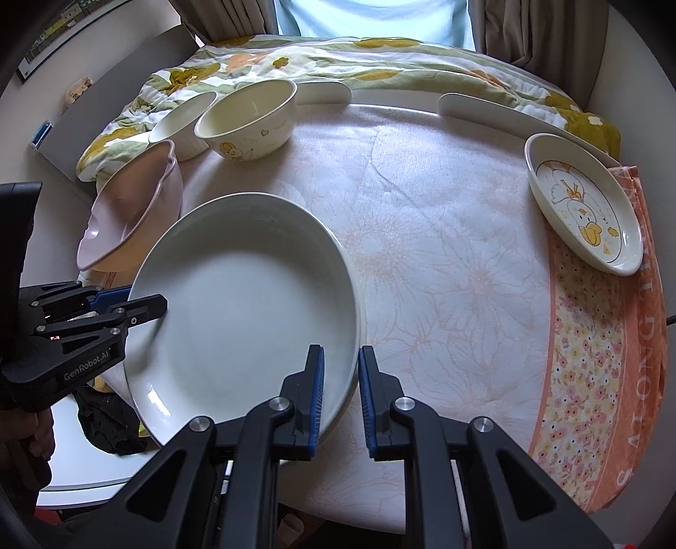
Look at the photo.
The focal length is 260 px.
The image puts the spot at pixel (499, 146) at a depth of twenty-one centimetres.
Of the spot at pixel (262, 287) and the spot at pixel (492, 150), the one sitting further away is the spot at pixel (492, 150).
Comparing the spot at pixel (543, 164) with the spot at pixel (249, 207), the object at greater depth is the spot at pixel (543, 164).
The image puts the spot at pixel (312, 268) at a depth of fifteen centimetres.
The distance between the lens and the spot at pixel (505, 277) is seventeen centimetres.
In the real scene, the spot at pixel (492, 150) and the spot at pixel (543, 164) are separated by seven centimetres, point to point.
